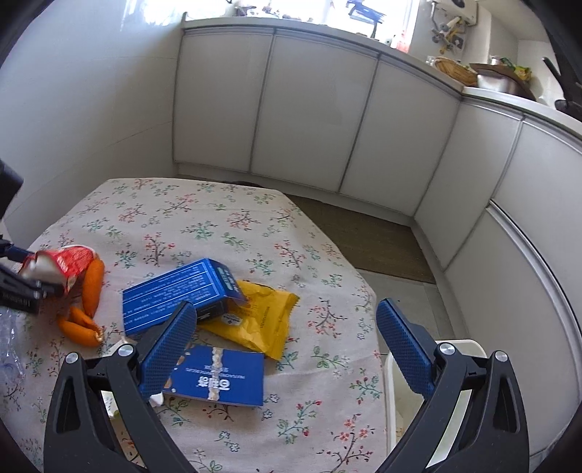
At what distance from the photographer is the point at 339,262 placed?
0.420m

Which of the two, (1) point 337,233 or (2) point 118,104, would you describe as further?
(1) point 337,233

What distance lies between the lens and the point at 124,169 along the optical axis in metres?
0.624

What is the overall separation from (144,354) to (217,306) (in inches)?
5.81

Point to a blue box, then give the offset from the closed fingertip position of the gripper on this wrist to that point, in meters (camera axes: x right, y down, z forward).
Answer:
(175, 291), offset (-0.109, 0.013, 0.067)

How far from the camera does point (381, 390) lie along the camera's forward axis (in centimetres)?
18.9

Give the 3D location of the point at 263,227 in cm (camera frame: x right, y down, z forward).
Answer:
(-3.8, -2.2, 37.2)

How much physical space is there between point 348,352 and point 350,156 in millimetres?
802

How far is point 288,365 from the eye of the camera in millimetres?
203

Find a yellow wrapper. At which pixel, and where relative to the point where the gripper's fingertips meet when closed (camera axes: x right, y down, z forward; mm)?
[262,320], offset (-26, 47, 93)

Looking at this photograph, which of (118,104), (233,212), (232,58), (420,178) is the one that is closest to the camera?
(233,212)

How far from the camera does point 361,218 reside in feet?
3.235

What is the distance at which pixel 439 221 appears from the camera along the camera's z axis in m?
0.748

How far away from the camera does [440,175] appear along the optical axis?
2.516ft

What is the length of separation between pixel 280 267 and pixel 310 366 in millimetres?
143

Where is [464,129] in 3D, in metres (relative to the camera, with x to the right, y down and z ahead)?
(0.702, -0.435, 0.589)

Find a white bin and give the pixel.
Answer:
[397, 382]

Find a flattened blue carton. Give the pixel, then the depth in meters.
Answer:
(222, 378), 0.166 meters

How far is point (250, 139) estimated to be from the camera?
0.854 m

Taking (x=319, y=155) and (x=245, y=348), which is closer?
(x=245, y=348)

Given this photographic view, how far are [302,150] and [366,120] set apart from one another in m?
0.288
